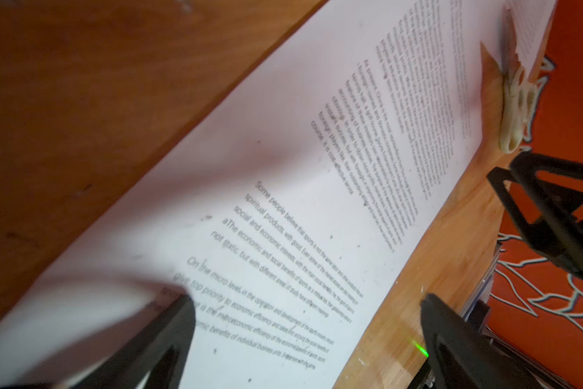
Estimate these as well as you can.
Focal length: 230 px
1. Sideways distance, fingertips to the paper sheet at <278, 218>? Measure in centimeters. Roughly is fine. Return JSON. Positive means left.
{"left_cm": 1}
